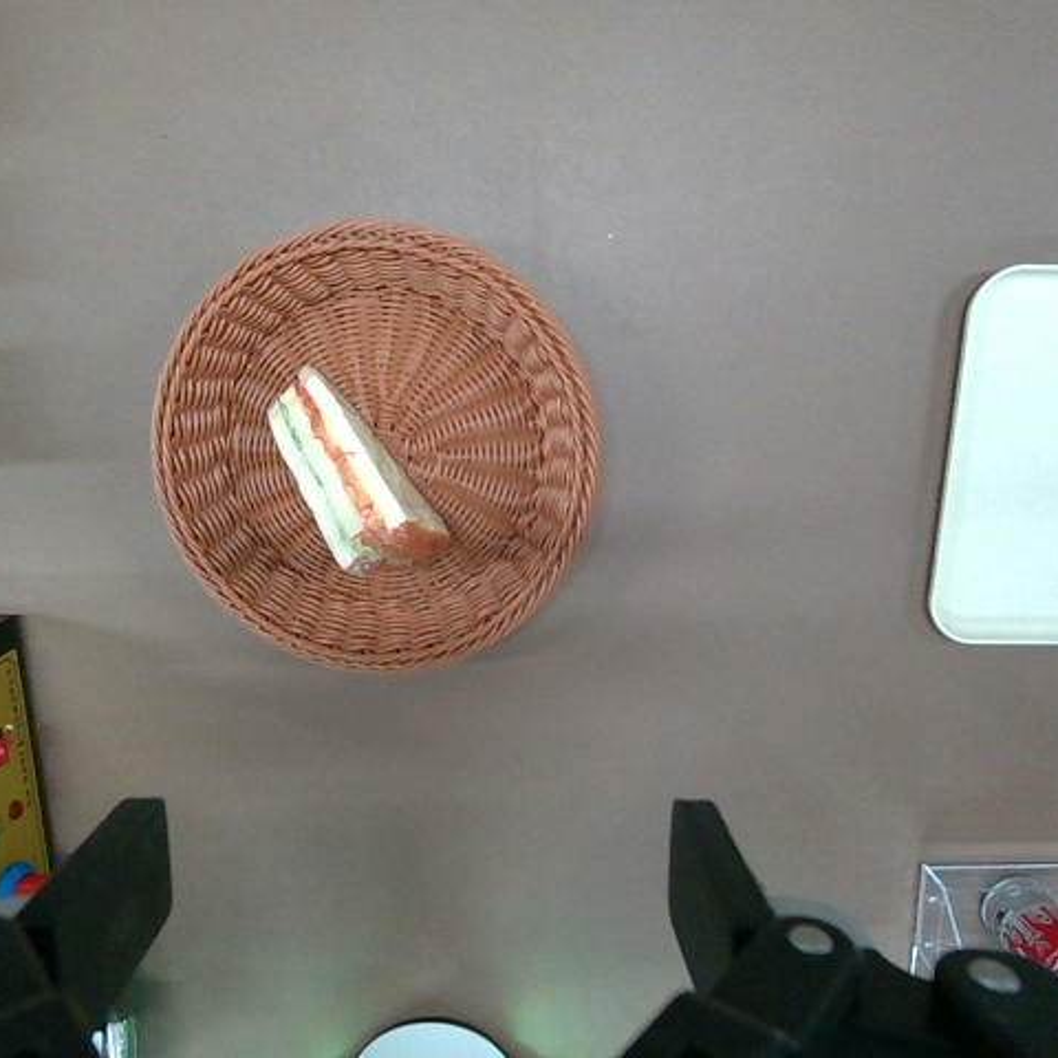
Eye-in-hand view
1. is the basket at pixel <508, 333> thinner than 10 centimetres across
no
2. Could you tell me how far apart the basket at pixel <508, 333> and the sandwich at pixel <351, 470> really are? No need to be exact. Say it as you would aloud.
fourteen centimetres
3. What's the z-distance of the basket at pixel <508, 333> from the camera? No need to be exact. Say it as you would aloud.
fifty-seven centimetres
